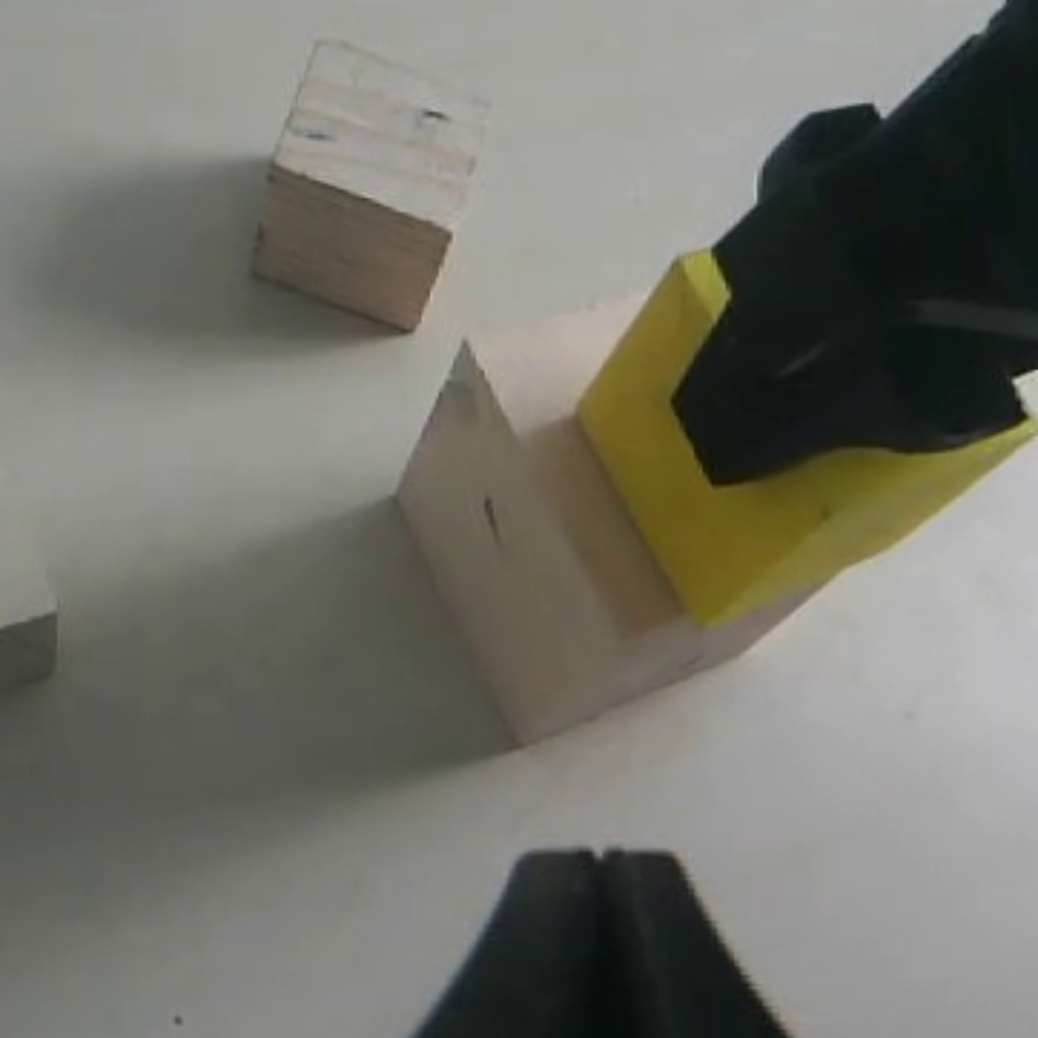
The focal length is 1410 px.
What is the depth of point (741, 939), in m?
0.369
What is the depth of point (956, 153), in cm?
20.4
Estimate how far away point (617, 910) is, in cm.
10.3
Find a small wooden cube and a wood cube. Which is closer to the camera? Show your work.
Small wooden cube: at (382, 141), depth ≈ 37.6 cm
Wood cube: at (566, 609), depth ≈ 31.8 cm
Compare the depths: 31.8 < 37.6
Answer: wood cube
